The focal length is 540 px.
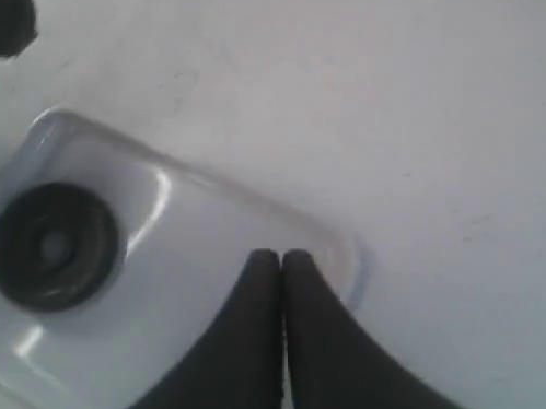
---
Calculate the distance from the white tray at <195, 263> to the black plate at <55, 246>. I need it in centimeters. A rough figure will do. 10
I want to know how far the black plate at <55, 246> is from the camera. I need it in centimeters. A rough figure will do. 37
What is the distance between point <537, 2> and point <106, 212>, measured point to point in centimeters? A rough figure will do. 34
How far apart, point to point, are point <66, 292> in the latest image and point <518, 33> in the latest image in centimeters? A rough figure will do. 36
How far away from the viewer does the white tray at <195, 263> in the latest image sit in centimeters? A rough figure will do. 37
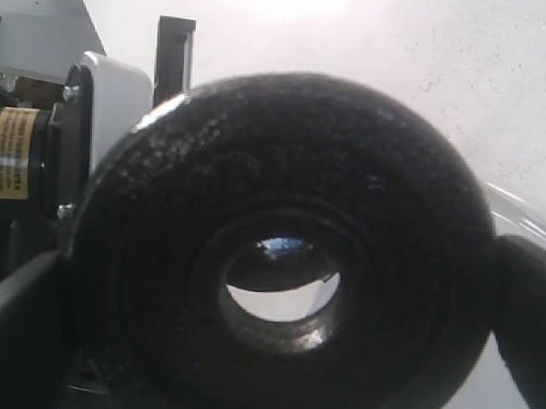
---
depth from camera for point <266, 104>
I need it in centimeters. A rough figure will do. 9
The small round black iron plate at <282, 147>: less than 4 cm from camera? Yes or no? No.
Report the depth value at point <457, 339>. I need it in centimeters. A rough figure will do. 10
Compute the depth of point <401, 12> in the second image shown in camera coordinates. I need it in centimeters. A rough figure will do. 41
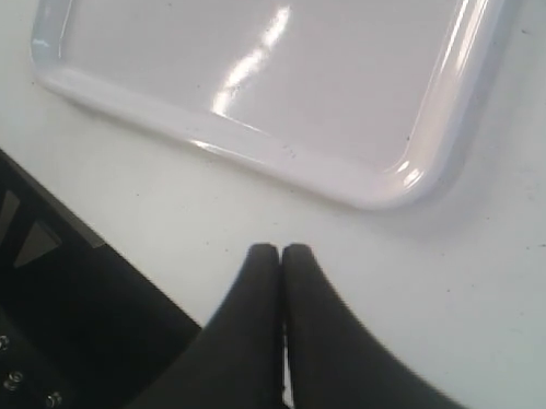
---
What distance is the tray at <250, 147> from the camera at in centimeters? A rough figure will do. 29
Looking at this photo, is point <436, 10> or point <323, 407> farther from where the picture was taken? point <436, 10>
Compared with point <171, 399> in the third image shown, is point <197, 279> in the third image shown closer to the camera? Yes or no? No.
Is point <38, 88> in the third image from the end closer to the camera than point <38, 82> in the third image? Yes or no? No.
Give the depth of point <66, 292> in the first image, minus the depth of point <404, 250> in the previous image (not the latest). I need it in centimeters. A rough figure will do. 27
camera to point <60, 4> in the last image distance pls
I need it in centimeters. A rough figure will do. 35
